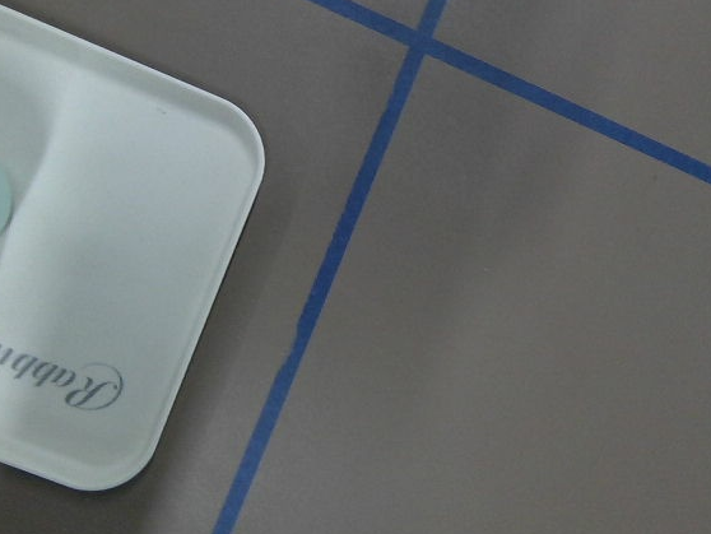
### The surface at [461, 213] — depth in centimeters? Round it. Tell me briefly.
35 cm.

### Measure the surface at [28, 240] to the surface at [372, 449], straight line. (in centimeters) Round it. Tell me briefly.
Estimated: 23 cm.

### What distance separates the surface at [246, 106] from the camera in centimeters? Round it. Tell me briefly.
Somewhere near 34 cm.

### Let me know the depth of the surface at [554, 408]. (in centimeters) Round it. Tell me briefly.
36 cm from the camera.

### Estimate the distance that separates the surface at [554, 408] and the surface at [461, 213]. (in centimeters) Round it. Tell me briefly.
That's roughly 13 cm.

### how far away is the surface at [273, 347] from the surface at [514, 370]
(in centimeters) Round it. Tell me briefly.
Roughly 14 cm in a straight line.

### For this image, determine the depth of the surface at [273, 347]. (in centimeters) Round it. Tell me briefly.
34 cm or so.

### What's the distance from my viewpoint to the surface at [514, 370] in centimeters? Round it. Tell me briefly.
About 36 cm.

